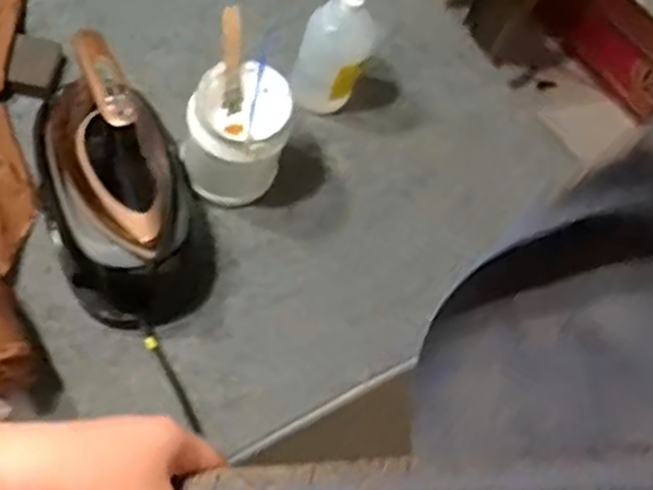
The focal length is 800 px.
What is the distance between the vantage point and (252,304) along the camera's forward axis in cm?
91.4

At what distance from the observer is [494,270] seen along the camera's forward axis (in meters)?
0.56

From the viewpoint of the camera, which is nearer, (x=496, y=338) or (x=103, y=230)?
(x=496, y=338)

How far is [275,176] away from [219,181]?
65 millimetres

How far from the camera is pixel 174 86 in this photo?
1000mm

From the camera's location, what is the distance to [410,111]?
3.582ft

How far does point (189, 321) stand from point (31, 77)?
1.160 feet

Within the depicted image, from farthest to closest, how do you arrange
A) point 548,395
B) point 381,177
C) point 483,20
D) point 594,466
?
point 483,20 > point 381,177 > point 548,395 > point 594,466

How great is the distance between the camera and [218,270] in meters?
0.92

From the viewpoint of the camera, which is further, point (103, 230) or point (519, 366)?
point (103, 230)

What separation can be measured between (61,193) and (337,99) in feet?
1.20

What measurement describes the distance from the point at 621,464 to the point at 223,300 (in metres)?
0.53

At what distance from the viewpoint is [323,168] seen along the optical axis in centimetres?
100.8

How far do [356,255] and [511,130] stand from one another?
30.3 centimetres

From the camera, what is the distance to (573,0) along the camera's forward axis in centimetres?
183.6

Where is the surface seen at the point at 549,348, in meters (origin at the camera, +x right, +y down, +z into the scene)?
(0.144, 0.070, 0.584)

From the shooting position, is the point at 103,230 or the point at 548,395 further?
the point at 103,230

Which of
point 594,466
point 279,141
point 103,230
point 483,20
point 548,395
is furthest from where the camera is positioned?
point 483,20

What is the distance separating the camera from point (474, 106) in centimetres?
113.6

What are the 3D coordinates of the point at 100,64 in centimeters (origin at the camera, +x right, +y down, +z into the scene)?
(-22.4, -18.1, 78.4)

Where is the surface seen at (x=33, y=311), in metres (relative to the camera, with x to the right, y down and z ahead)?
(-0.324, 0.073, 0.850)

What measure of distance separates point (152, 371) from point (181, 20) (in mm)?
464

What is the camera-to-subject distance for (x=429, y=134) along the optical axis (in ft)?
3.57
